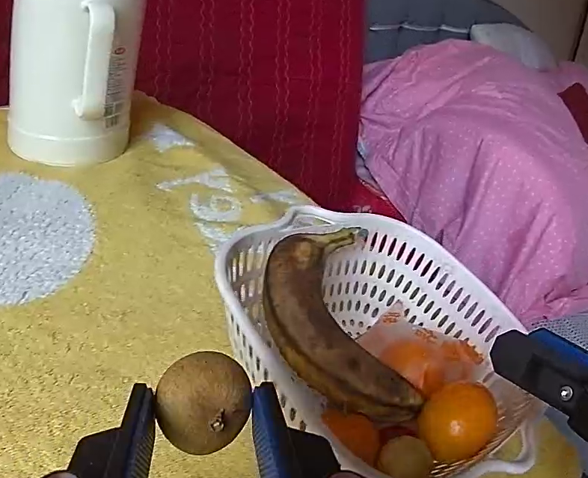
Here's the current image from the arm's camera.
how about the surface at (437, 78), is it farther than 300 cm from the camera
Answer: no
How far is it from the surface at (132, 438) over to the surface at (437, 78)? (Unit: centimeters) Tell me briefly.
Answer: About 152.5 cm, straight-line.
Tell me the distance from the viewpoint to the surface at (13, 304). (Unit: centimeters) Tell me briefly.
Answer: Approximately 23.2 cm.
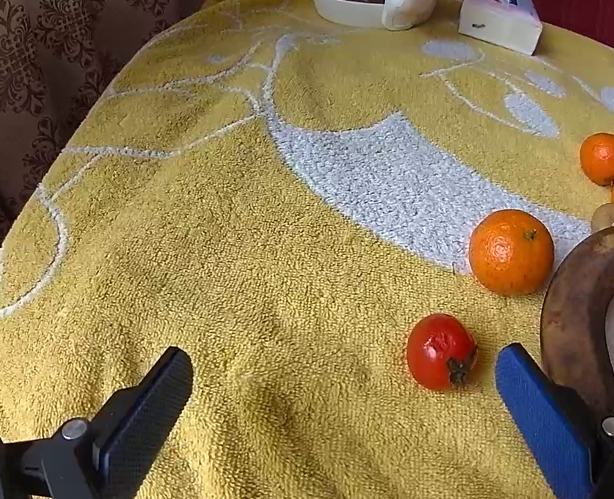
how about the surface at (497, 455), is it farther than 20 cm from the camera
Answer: no
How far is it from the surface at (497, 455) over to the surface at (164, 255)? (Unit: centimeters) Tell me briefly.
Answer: About 16.8 cm, straight-line.
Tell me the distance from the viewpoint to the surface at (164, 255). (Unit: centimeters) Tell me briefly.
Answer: Approximately 17.2 cm.
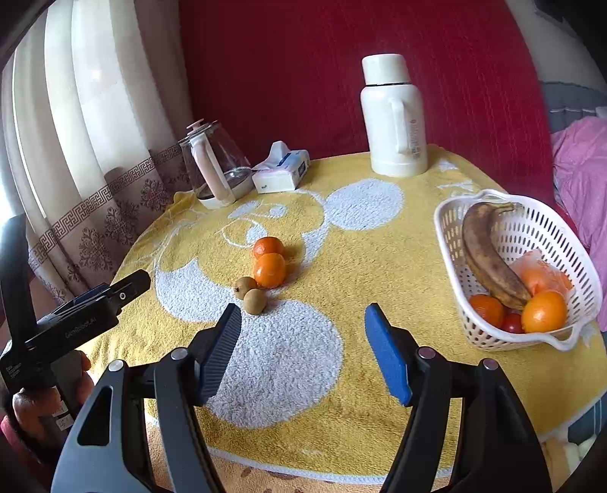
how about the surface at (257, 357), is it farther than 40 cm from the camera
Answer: no
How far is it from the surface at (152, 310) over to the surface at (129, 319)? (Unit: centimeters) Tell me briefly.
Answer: About 5.3 cm, straight-line.
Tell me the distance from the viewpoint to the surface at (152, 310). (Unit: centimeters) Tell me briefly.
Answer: Approximately 29.4 cm.
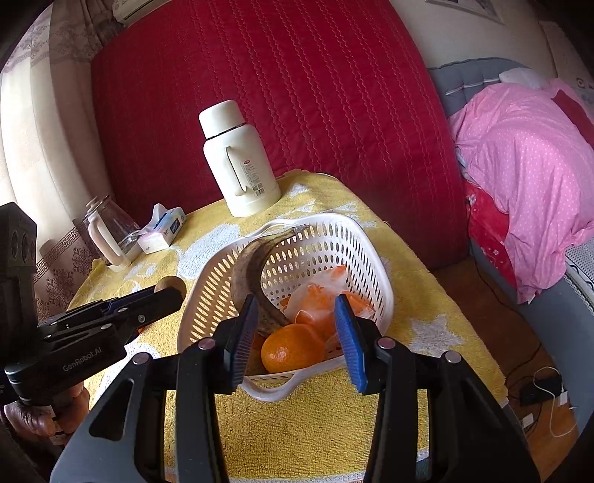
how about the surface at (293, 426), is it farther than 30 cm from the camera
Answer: no
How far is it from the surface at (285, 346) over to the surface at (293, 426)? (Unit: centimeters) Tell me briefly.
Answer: About 7.6 cm, straight-line.
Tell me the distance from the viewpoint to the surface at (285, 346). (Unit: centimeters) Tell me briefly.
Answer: Approximately 13.6 cm.
